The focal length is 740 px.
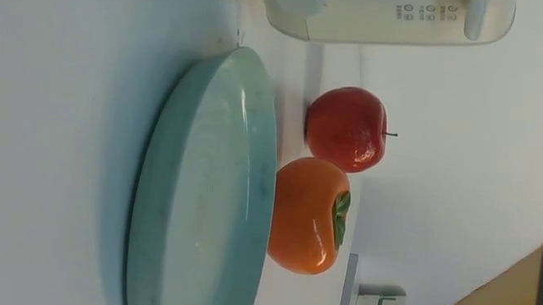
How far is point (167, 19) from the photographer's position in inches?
13.61

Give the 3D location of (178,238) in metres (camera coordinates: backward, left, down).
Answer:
(-0.380, 0.045, 0.042)

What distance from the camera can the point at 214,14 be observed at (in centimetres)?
40.1

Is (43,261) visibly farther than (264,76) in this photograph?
No

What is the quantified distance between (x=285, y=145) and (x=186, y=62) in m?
0.229

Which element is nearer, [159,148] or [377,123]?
[159,148]

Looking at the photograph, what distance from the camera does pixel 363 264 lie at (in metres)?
1.106

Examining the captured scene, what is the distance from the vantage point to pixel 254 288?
46.1 centimetres

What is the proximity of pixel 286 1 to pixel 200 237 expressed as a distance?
0.450ft

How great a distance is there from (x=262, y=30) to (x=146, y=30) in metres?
0.171

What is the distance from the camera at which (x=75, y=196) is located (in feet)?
0.936

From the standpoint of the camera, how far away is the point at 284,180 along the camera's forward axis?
0.553 m

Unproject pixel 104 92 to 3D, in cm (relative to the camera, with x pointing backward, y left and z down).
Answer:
(-29.7, 6.3, -2.3)

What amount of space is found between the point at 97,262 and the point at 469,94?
0.666 metres

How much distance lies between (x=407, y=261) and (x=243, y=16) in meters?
0.721

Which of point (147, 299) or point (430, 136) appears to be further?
point (430, 136)

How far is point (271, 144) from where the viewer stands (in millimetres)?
470

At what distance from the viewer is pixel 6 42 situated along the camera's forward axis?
0.772ft

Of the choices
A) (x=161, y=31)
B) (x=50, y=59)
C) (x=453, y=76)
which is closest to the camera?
(x=50, y=59)

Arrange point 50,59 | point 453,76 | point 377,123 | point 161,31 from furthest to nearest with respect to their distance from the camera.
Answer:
1. point 453,76
2. point 377,123
3. point 161,31
4. point 50,59

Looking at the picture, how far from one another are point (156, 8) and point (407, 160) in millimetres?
690

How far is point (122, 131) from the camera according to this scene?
31.5 centimetres

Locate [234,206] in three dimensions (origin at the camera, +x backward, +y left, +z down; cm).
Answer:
(-45.8, 2.2, 3.3)
